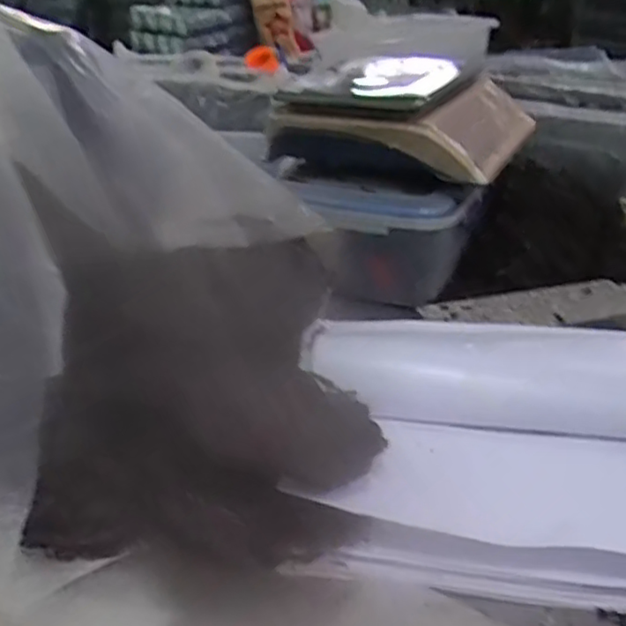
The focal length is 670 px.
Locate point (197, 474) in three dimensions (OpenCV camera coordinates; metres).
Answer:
(-0.098, 0.138, 0.569)

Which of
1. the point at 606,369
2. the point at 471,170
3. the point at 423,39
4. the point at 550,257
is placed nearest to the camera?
the point at 606,369

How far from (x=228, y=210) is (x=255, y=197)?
3.9cm

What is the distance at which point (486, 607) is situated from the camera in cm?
53.3

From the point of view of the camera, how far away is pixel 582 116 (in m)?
1.200

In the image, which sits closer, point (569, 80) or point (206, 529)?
point (206, 529)

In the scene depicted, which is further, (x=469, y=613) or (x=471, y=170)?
(x=471, y=170)

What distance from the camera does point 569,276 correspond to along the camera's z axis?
40.57 inches

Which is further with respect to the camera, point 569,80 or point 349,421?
point 569,80

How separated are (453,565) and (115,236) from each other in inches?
18.02

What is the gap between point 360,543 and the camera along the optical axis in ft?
1.825

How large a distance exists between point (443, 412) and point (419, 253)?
27.2 cm

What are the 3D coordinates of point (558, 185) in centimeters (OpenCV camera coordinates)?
(42.8, -22.2, 116.6)

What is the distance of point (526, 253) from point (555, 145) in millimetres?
305

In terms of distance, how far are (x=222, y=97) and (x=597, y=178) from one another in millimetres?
820

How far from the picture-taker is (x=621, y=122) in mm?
1210

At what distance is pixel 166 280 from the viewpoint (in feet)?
2.373

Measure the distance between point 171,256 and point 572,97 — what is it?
100.0 centimetres

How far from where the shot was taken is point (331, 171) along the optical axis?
0.993m

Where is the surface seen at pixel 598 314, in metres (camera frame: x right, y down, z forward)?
(0.373, 0.002, 0.874)

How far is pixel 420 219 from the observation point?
2.959 ft

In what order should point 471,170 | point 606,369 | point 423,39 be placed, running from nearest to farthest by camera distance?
point 606,369 < point 471,170 < point 423,39

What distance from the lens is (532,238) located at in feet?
3.395
